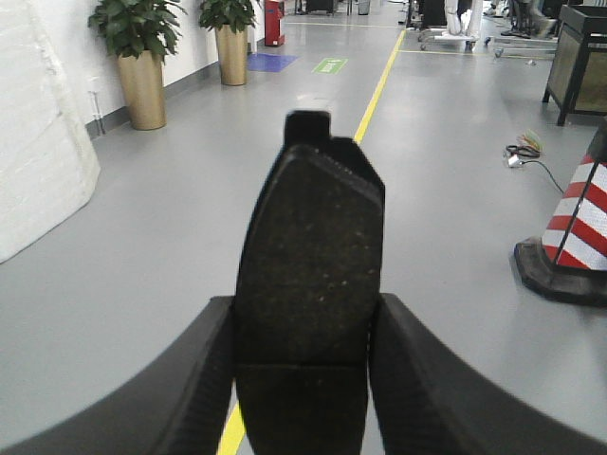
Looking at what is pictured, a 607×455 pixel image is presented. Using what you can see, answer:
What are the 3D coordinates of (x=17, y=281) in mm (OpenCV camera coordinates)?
(-1090, 265, 1819)

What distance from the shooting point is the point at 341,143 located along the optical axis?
12.4 cm

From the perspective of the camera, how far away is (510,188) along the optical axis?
252.6 cm

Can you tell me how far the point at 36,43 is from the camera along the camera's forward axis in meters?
2.00

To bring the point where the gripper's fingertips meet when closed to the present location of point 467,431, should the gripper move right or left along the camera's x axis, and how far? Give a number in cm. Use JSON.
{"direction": "right", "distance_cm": 2.2}

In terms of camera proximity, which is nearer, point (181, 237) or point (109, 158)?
point (181, 237)

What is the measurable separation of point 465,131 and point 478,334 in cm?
208.1

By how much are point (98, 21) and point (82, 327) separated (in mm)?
2139

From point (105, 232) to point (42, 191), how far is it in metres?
0.32

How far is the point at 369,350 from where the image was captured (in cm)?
12.5

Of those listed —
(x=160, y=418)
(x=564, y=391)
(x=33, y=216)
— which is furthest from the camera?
(x=33, y=216)

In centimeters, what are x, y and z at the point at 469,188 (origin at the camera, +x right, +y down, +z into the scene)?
(90.3, -13.0, 252.6)

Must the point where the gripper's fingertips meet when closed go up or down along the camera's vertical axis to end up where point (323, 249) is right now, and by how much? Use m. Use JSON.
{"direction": "up", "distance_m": 0.020}

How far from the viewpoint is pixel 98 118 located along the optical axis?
10.350 feet

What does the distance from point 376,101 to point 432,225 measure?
201.5cm

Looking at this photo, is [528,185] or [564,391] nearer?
[564,391]

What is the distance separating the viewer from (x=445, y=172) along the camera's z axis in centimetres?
269.6

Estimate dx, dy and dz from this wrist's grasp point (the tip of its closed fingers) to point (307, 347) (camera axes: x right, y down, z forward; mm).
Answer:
(1, 5, 2)

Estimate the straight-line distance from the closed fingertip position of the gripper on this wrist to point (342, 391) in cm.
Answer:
2.1

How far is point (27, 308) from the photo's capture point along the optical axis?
1.68m

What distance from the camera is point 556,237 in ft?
5.79

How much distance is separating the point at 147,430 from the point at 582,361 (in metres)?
1.72

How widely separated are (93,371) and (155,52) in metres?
2.30

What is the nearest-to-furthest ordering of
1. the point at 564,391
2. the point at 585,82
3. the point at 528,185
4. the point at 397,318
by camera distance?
the point at 397,318 < the point at 564,391 < the point at 528,185 < the point at 585,82

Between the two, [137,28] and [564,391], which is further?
[137,28]

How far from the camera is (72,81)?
9.464ft

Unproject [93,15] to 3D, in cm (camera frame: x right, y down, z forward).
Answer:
(-128.8, -122.1, 293.2)
